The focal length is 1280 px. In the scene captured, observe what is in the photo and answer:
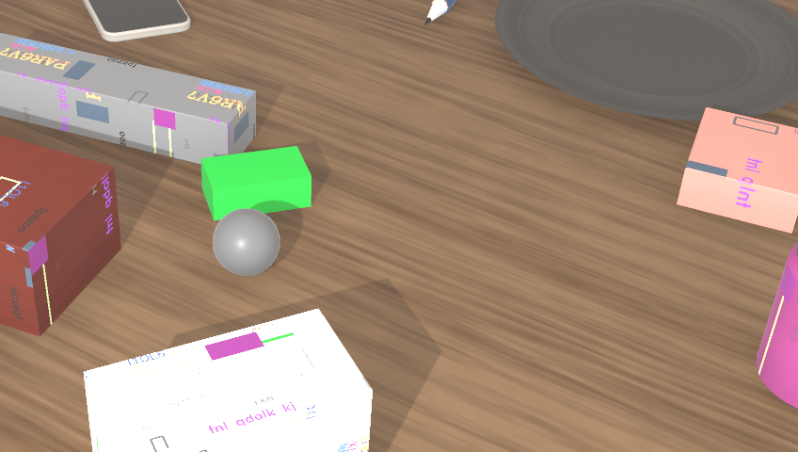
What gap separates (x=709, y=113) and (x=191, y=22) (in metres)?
0.405

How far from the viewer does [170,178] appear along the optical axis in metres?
0.836

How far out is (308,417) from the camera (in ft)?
1.912

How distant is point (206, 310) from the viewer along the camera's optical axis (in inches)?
28.94

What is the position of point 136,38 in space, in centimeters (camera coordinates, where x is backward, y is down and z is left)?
(-97.7, -14.4, 20.0)

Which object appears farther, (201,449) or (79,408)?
(79,408)

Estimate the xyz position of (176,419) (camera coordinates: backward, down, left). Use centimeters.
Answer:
(-56.8, 8.6, 9.9)

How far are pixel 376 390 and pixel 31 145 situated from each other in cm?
25.1

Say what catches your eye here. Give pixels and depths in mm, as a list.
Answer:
- plate (658, 53): 1006 mm
- ball (246, 242): 736 mm

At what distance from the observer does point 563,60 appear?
980 millimetres

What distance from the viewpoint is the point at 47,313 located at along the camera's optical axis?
70.8 centimetres

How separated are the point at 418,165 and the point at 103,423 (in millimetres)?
354

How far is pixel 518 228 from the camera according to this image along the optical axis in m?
0.817

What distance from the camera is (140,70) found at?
2.859ft

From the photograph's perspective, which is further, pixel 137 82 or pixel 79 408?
pixel 137 82

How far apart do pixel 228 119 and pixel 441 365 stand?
0.232 metres

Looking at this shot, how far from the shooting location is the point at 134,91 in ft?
2.784

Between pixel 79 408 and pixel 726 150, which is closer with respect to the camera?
pixel 79 408
